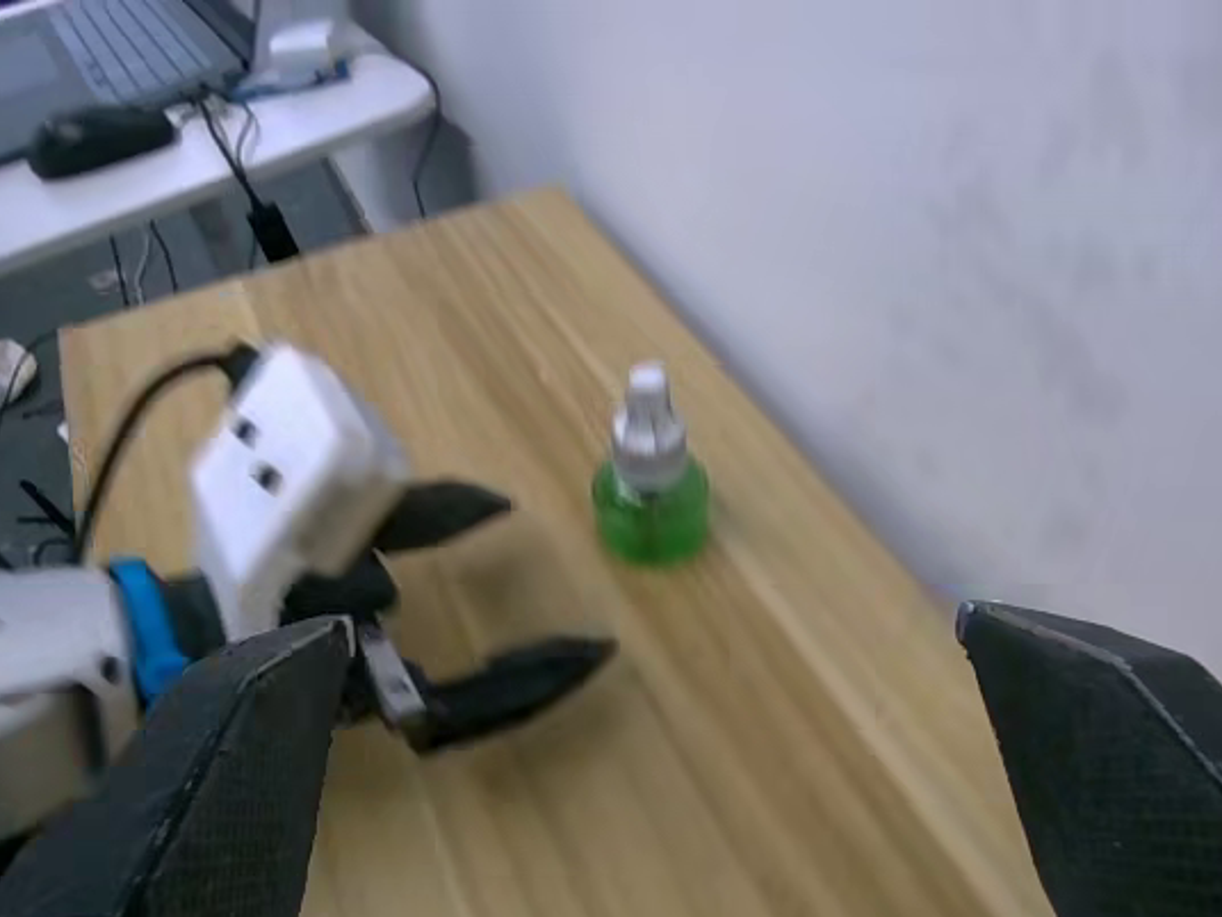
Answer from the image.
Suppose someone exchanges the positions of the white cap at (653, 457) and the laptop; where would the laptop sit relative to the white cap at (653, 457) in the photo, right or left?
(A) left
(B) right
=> B
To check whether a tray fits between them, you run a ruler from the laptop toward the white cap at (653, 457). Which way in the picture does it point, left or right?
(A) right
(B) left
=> A
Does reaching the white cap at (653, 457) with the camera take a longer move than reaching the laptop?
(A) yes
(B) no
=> B
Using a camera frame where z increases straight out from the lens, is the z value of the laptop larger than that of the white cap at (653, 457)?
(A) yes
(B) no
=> A
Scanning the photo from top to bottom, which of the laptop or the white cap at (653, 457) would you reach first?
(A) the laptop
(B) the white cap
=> A
